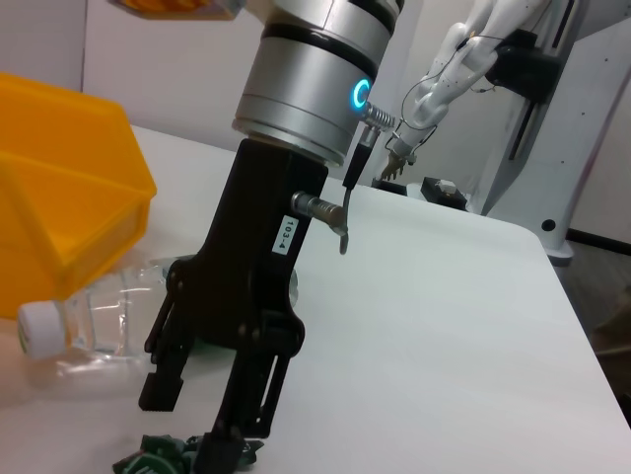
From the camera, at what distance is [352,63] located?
0.267 meters

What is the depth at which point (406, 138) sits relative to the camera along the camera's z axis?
2.063m

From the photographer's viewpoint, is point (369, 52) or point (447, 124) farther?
point (447, 124)

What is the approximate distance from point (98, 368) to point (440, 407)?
0.740 feet

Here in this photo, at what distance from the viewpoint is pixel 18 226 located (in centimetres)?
34.9

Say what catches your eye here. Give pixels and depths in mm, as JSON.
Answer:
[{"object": "yellow trash can", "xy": [59, 197], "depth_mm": 480}]

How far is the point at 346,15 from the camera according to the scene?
0.853 ft

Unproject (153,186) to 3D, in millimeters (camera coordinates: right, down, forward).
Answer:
(-122, -42, 473)

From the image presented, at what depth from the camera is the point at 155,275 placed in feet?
1.249

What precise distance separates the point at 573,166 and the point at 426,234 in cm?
163.1

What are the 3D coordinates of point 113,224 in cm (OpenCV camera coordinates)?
(-13.5, -1.0, 41.7)

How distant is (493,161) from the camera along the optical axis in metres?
2.207

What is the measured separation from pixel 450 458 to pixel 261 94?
24.9 centimetres

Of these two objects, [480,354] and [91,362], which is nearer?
[91,362]

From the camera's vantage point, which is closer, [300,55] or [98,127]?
[300,55]

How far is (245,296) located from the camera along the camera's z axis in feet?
0.846

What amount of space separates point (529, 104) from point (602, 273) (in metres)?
1.028

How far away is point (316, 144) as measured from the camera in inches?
10.45
